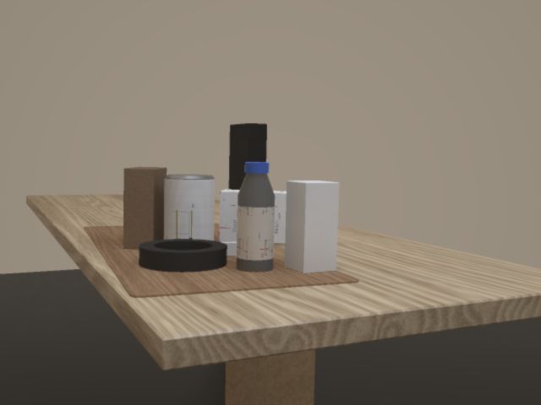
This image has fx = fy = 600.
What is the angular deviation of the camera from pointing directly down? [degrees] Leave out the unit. 85
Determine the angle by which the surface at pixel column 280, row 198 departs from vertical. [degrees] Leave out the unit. 0
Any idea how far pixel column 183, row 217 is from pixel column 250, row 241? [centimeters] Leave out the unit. 16
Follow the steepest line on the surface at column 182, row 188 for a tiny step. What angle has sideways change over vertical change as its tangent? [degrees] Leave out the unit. 0
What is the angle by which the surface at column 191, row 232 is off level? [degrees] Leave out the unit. 90
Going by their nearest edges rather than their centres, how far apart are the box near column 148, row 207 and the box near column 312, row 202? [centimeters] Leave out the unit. 22
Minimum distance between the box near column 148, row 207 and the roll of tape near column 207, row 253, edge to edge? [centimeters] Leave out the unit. 6
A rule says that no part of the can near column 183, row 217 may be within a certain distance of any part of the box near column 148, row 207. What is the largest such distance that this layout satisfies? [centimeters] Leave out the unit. 1
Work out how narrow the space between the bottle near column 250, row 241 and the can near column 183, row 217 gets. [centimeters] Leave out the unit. 11
